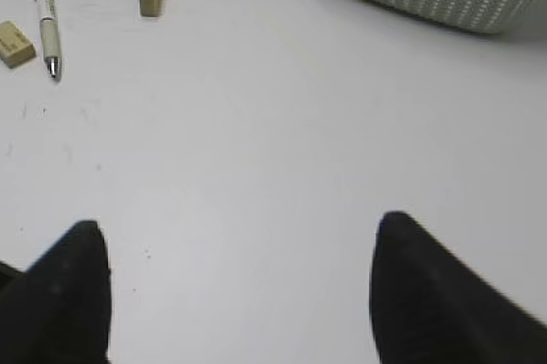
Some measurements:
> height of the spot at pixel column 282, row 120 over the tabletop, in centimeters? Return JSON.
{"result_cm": 0.0}
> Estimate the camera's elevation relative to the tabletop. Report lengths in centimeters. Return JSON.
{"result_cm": 33.3}
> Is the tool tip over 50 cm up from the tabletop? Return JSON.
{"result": false}
